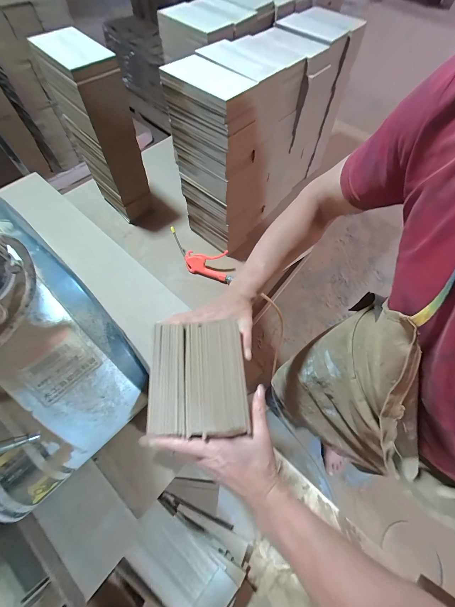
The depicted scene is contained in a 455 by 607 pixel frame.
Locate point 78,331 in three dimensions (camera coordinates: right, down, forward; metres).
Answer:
(-0.198, 0.037, 0.323)

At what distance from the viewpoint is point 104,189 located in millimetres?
761

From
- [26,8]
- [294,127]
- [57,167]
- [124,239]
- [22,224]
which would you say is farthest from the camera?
[57,167]

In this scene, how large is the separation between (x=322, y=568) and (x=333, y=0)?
1.468 metres

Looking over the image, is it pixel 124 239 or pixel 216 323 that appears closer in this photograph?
pixel 216 323

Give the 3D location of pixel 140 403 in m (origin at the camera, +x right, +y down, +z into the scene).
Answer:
(-0.135, 0.155, 0.377)

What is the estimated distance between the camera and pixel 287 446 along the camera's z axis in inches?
46.68

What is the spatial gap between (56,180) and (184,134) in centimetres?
181.5

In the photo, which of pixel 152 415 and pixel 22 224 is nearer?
pixel 152 415

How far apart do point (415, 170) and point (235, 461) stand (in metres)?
0.389

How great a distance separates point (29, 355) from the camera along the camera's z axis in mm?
302

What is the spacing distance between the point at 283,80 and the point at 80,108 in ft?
1.433

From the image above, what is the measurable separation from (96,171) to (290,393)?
90.2cm

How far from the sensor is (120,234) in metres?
0.775

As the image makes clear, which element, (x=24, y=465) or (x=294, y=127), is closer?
(x=24, y=465)

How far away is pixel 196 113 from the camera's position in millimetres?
454

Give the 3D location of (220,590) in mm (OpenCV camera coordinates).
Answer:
(-12, 504, 425)

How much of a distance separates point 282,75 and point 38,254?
1.919ft

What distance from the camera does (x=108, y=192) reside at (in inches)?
29.47

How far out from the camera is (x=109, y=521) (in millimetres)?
360

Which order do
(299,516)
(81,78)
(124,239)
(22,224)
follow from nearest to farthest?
1. (299,516)
2. (22,224)
3. (81,78)
4. (124,239)

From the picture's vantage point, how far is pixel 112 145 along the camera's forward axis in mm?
586

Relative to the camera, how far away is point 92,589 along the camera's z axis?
1.051ft
